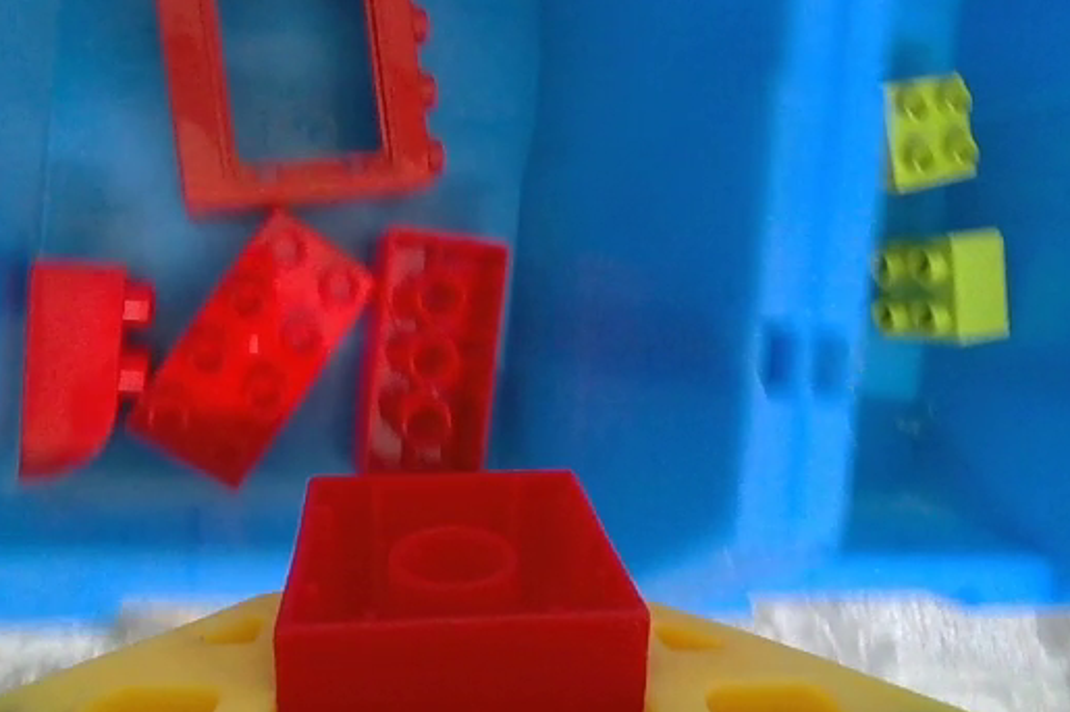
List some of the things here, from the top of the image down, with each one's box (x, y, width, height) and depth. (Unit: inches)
lime green toy brick: [885, 73, 94, 120], 9.9 in
lime green toy brick: [873, 228, 137, 117], 9.6 in

